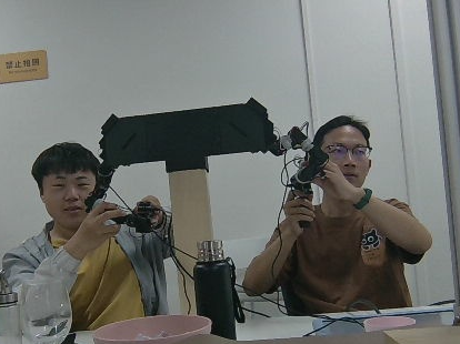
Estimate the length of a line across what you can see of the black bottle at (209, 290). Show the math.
Physical size ~ 6.8 cm
Edge pixels: (195, 291), (232, 289)
Apparent size = sqrt((232 - 195)**2 + (291 - 289)**2) = 37 px
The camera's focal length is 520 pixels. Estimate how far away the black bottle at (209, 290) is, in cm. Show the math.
Depth = focal length * physical size / apparent size = 520 * 6.8 / 37 = 95.6 cm
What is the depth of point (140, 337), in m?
0.897
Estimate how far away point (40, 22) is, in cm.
271.2
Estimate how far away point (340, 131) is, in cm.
159.3
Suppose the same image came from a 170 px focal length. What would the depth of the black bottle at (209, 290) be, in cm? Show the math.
Depth = focal length * physical size / apparent size = 170 * 6.8 / 37 = 31.2 cm
